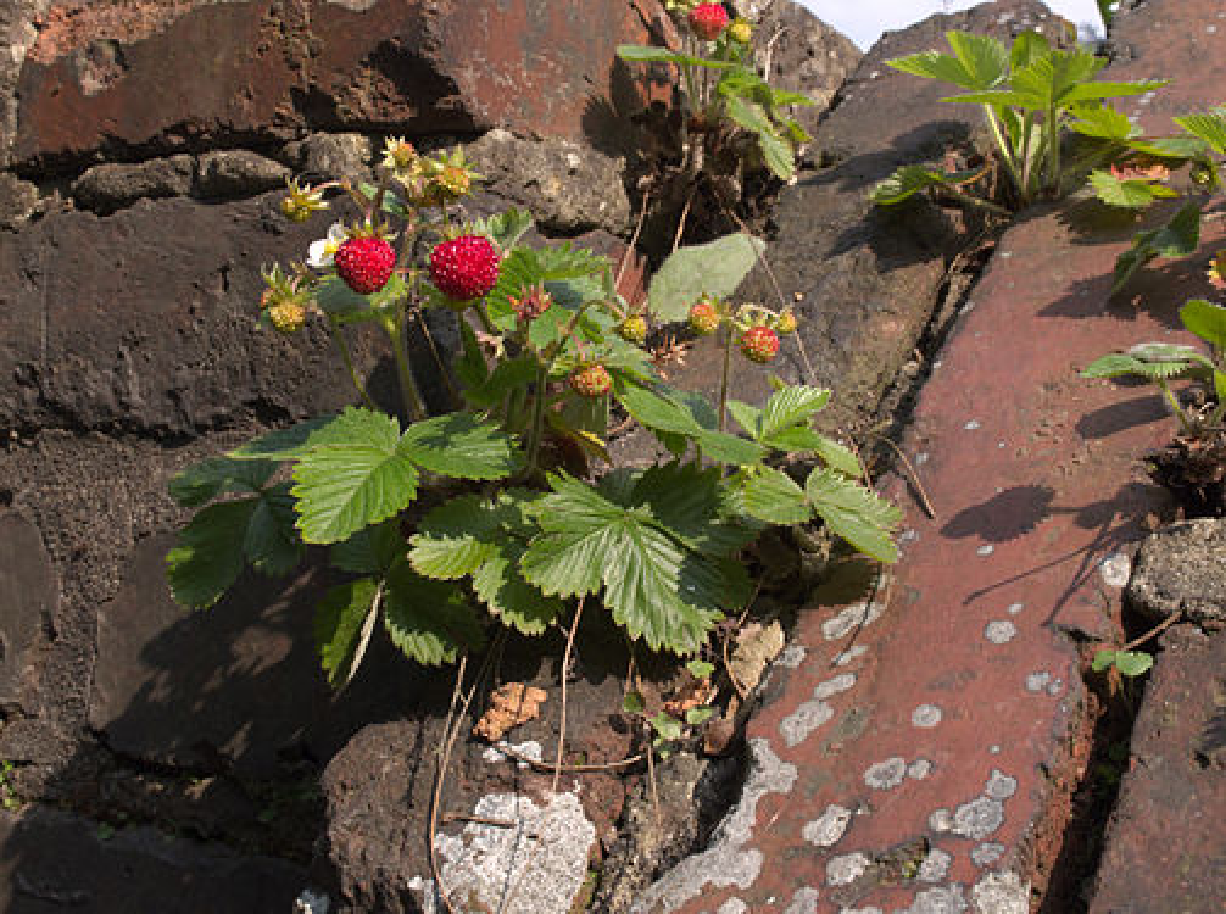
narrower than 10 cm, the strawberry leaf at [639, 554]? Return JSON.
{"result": true}
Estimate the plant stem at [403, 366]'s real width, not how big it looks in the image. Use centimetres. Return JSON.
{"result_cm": 0.3}
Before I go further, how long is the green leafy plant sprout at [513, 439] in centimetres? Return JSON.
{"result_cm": 17.2}
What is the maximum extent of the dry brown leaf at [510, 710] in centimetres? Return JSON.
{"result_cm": 1.8}
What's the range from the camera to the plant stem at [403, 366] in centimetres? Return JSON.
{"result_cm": 43.4}
